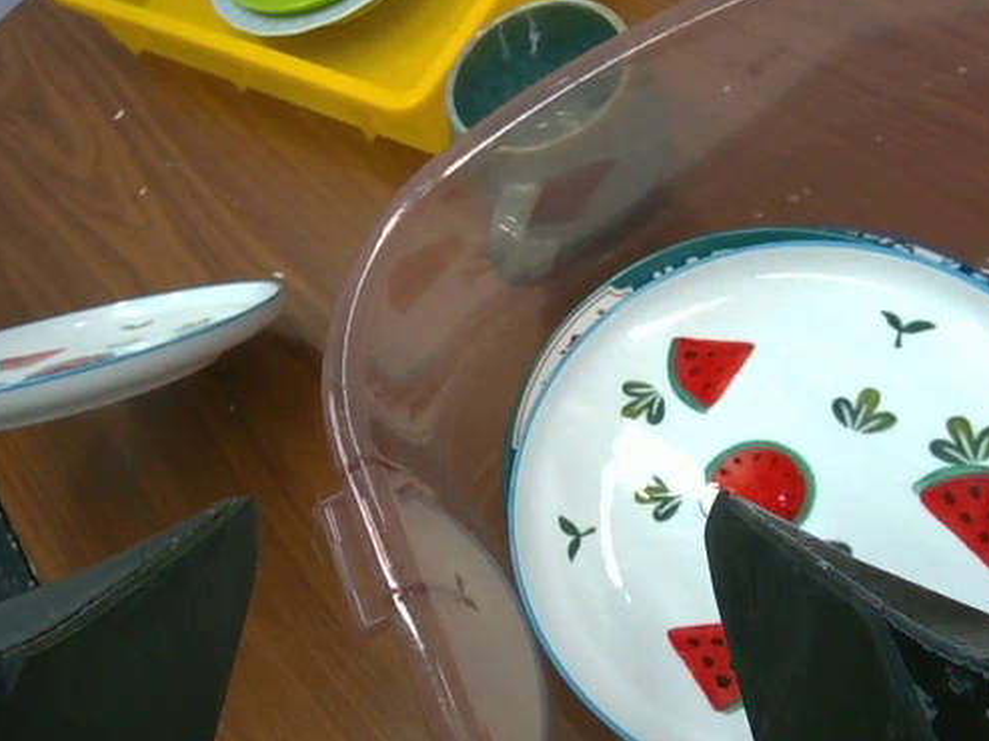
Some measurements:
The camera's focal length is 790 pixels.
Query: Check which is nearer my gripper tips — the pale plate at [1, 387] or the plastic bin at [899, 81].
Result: The pale plate.
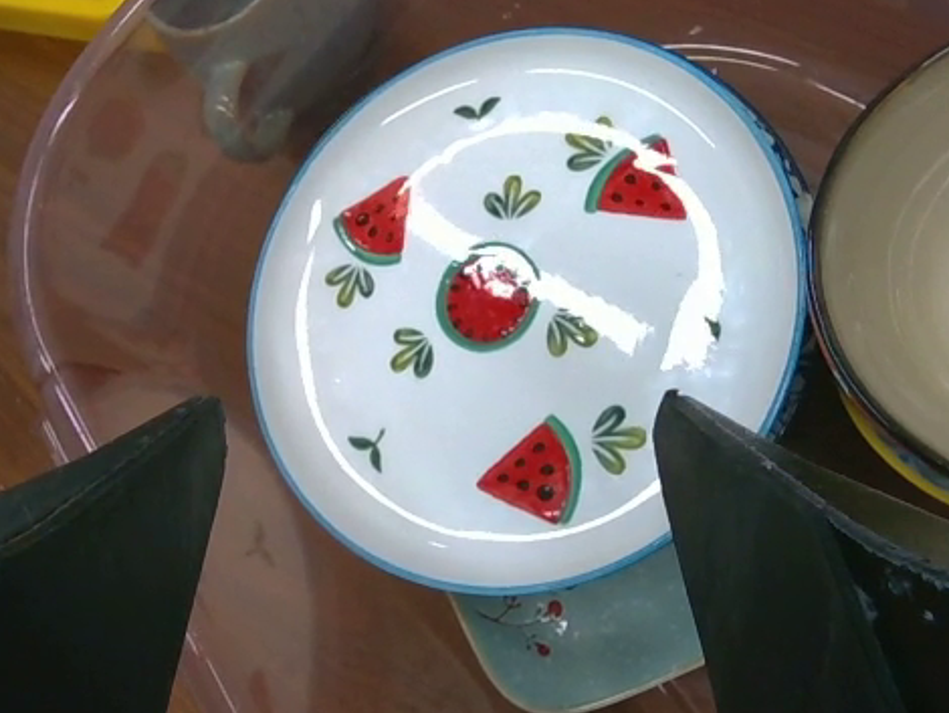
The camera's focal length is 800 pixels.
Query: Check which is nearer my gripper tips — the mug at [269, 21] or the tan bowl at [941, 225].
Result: The tan bowl.
